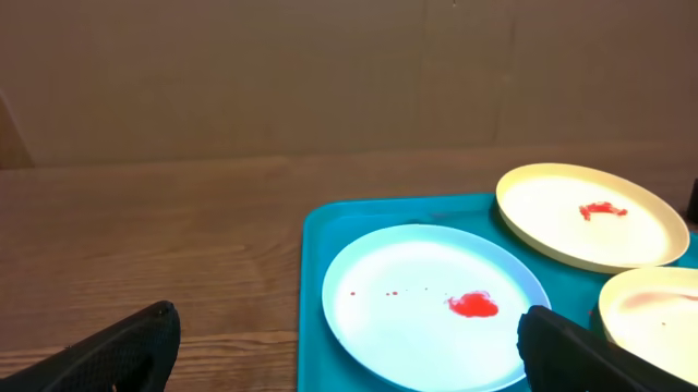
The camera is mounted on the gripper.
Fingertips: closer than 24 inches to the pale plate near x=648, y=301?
Yes.
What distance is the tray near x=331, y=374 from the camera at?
10.2 inches.
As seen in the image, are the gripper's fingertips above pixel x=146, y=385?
Yes.
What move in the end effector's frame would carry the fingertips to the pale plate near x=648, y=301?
10.2 inches right; 5.6 inches down; 6.4 inches forward.
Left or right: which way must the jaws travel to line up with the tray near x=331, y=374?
Left.
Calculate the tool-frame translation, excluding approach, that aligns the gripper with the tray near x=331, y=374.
0.5 inches left; 6.3 inches down.
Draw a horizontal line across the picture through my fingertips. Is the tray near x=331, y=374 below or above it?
Below.
